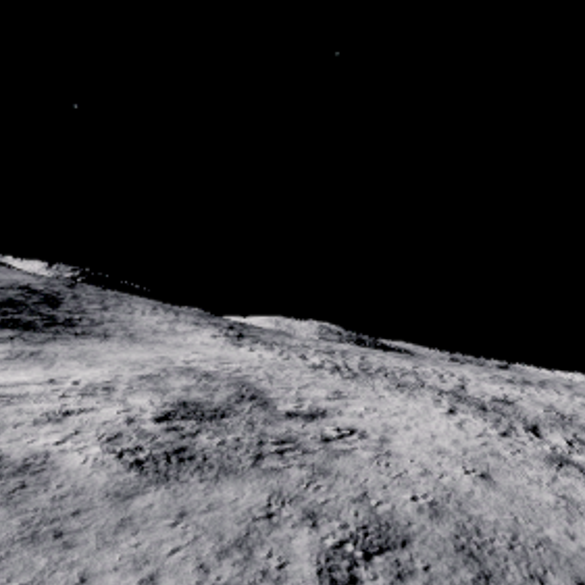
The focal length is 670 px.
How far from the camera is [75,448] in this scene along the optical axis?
1863 centimetres

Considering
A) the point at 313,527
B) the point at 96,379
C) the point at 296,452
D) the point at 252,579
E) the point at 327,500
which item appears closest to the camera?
the point at 252,579

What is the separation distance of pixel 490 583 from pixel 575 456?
15923mm

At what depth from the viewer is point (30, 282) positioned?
260ft

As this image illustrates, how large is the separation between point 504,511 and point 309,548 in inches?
280

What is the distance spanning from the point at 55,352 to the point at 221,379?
418 inches

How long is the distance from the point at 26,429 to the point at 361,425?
42.9ft

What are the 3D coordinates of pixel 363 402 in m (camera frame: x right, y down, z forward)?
(3.78, 5.92, 33.99)

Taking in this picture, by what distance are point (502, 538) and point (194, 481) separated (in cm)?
795

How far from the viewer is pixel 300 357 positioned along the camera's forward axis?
57059 mm

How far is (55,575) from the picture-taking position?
1147cm

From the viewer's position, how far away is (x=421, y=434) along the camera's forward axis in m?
27.4

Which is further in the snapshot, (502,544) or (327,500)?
(327,500)

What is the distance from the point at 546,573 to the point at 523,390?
41384mm

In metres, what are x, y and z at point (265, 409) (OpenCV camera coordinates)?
(-1.05, 5.20, 28.56)

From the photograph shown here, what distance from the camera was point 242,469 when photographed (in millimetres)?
18771

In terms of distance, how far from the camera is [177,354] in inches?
1902

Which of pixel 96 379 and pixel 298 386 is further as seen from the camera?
pixel 298 386

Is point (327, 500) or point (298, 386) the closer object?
point (327, 500)

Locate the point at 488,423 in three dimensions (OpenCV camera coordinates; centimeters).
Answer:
(996, 680, 3252)

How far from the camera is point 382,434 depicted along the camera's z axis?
2624 centimetres

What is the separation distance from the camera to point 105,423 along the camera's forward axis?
22.1m

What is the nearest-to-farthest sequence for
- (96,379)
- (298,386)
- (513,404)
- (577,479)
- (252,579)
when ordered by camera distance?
(252,579) → (577,479) → (96,379) → (298,386) → (513,404)
